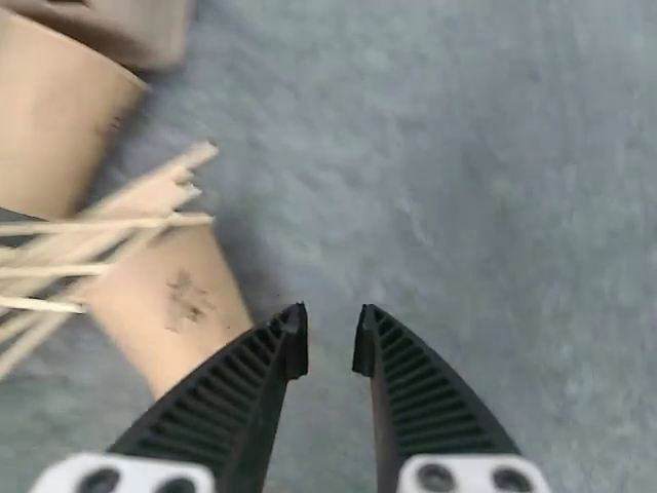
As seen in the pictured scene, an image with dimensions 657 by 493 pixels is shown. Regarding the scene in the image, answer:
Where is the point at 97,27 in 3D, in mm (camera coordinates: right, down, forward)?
(-113, -107, 232)

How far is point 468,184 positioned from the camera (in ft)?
0.918

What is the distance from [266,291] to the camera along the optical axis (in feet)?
0.894

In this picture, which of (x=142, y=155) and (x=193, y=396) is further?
(x=142, y=155)

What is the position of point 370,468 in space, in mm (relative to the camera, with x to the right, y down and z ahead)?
(26, 129, 267)

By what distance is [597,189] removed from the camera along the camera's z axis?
282 millimetres

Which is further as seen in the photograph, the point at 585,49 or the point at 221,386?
the point at 585,49

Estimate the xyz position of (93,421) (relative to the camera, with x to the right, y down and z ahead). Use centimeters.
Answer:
(-12.9, 10.1, 26.4)

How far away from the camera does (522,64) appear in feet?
0.938

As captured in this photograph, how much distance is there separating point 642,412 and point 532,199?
14.1 cm

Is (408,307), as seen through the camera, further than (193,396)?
Yes

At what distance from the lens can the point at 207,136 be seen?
27.8cm

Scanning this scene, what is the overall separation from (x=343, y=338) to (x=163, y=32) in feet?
0.663

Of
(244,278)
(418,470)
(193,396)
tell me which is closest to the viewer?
(418,470)

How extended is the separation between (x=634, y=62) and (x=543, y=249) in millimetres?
131

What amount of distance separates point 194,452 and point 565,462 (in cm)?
26.4

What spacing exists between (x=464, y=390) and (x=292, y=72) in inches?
9.22

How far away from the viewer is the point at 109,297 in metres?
0.208

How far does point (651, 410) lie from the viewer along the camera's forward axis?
0.900ft

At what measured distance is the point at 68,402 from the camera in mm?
264

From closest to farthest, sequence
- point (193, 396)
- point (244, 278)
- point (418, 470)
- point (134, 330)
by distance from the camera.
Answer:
point (418, 470), point (193, 396), point (134, 330), point (244, 278)

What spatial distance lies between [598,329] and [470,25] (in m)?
0.198

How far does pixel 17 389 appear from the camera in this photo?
0.263m
